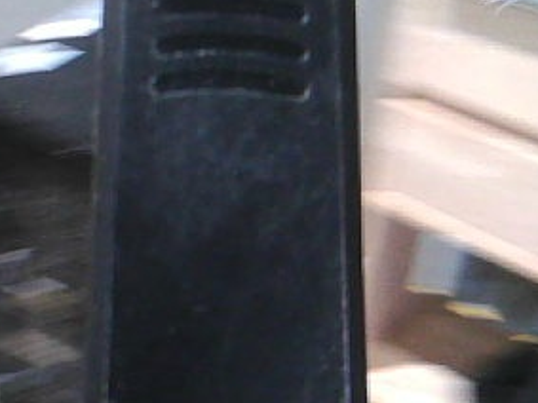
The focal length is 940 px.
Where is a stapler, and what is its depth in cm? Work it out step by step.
Pixel: (227, 314)
Edge pixels: (87, 351), (361, 341)
Apparent span = sqrt((361 - 87)^2 + (351 - 341)^2) = 274 px
Real span ≈ 3.1 cm
Distance from the camera = focal length * real span / apparent span = 940 * 3.1 / 274 = 10.6 cm
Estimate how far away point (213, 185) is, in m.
0.112
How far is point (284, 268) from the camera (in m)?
0.110
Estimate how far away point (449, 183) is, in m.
1.183
